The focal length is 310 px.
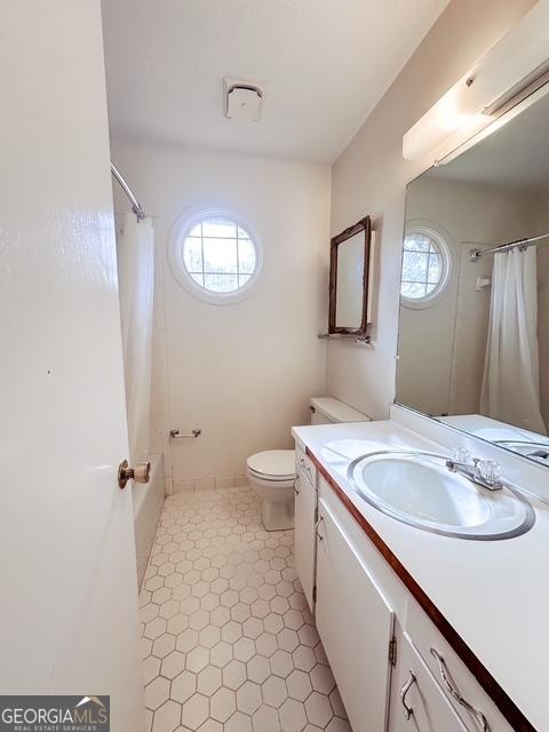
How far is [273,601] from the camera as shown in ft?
4.91

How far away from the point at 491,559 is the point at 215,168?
2.49 m

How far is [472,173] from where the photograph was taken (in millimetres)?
1150

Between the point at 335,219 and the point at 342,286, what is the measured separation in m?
0.54

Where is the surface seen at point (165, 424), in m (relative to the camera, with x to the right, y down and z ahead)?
(-0.81, 0.44, 2.33)

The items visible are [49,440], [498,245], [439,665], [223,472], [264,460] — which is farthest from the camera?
[223,472]

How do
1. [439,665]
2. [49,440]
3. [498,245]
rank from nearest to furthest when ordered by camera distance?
[49,440]
[439,665]
[498,245]

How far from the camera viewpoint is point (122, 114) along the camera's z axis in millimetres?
1792

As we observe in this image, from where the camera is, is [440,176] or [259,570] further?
[259,570]

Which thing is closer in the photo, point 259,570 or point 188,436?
point 259,570

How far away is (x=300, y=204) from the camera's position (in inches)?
91.5

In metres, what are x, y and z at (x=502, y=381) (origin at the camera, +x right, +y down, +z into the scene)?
(0.78, 0.05, 1.08)

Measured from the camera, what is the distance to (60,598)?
472 millimetres

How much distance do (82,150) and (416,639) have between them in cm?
114

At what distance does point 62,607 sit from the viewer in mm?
480

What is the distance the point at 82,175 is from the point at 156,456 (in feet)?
6.71

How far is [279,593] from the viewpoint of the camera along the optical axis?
1.54m

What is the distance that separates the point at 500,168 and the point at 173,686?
2.16 metres

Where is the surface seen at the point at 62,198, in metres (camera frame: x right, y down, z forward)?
(-0.34, -0.27, 0.50)

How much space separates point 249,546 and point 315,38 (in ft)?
8.31

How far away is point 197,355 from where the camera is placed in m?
2.32

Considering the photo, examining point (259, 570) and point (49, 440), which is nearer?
point (49, 440)

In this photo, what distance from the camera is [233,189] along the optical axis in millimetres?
2215
